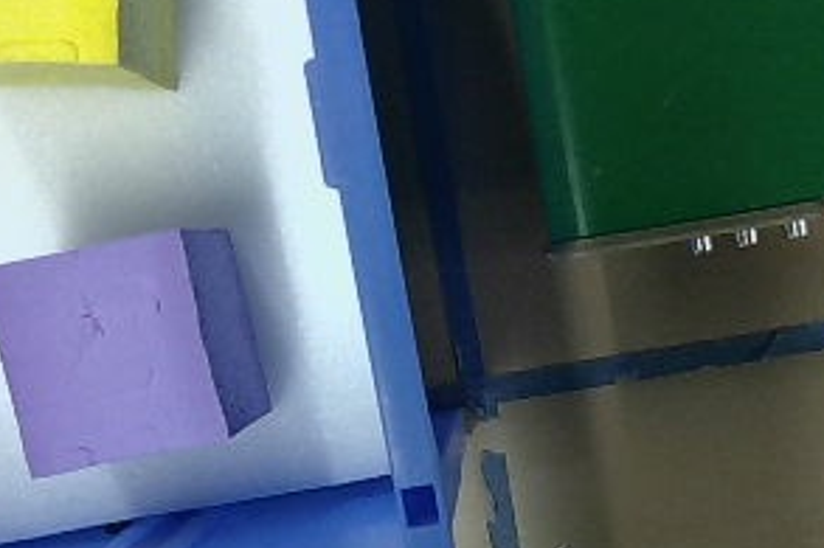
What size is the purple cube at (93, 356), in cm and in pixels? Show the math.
Real span ≈ 7.4 cm
Edges: (6, 375), (251, 324)
Apparent span = √((251 - 6)² + (375 - 324)²) = 250 px
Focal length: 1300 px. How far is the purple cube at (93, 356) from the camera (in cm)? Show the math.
Depth = focal length × real span / apparent span = 1300 × 7.4 / 250 = 38.5 cm
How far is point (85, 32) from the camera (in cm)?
35.2
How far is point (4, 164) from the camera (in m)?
0.412
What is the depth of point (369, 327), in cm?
31.9
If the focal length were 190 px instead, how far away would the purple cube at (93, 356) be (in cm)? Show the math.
Depth = focal length × real span / apparent span = 190 × 7.4 / 250 = 5.6 cm
